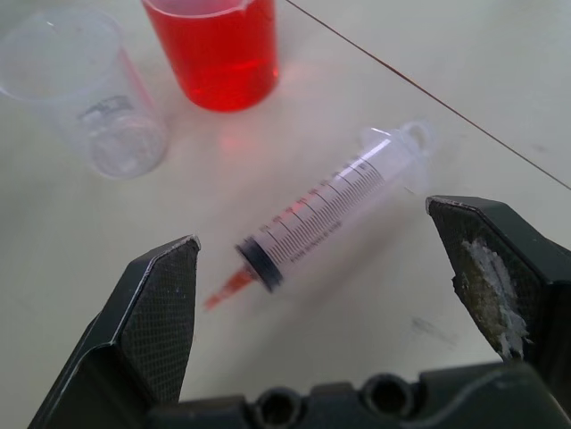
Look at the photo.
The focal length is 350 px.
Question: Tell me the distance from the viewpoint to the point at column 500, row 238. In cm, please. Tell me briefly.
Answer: Looks like 6.8 cm.

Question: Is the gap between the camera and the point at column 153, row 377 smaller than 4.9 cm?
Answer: no

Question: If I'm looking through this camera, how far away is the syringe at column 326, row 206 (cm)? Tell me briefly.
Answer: Close to 18.6 cm.

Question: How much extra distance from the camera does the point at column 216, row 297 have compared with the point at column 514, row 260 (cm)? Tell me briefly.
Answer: The gap is 12.3 cm.

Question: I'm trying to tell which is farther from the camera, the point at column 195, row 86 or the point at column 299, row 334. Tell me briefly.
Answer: My answer is the point at column 195, row 86.

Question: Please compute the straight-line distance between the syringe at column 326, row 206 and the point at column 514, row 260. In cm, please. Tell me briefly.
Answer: I'd say 12.4 cm.

